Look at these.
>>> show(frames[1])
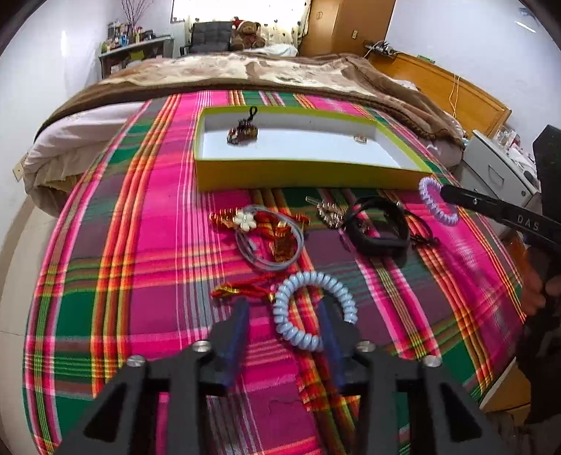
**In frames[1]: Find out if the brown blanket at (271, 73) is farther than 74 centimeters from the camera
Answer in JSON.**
{"result": true}

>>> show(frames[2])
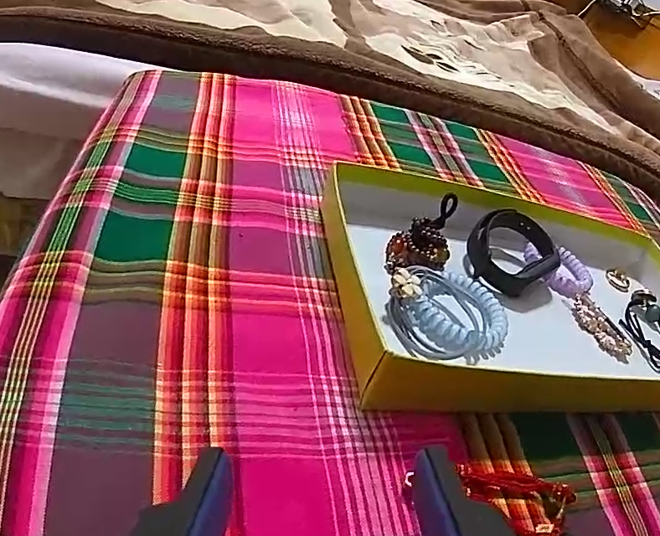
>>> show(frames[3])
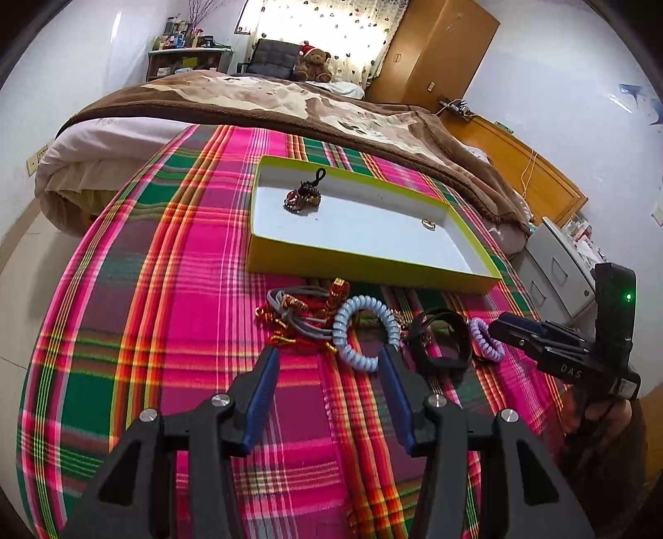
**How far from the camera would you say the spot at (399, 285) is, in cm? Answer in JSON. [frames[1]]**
{"result_cm": 15.8}

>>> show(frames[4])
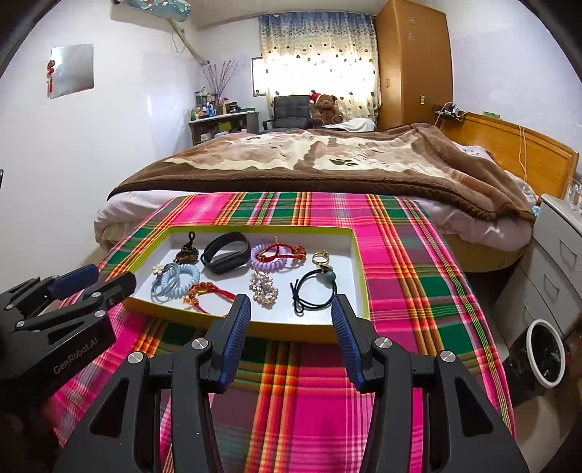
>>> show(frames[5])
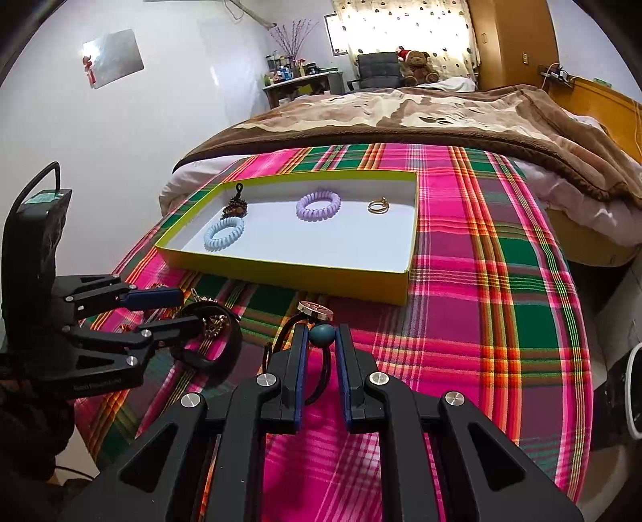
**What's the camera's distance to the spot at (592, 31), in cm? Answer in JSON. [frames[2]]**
{"result_cm": 185.2}

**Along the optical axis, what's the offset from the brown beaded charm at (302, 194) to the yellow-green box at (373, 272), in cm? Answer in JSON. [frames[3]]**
{"result_cm": -4.6}

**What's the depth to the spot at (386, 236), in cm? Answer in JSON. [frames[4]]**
{"result_cm": 31.9}

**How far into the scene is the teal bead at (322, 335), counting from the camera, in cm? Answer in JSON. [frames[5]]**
{"result_cm": 10.9}

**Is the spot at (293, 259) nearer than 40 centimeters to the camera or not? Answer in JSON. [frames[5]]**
{"result": true}

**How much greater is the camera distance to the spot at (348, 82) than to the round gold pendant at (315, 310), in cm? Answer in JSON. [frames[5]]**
{"result_cm": 170.7}

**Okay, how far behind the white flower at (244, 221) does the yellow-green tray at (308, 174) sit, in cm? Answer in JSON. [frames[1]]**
{"result_cm": 4.9}

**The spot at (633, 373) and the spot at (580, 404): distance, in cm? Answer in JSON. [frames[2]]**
{"result_cm": 7.7}

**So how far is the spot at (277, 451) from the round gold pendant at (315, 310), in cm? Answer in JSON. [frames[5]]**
{"result_cm": 8.7}

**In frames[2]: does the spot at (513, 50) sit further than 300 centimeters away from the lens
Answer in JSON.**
{"result": false}

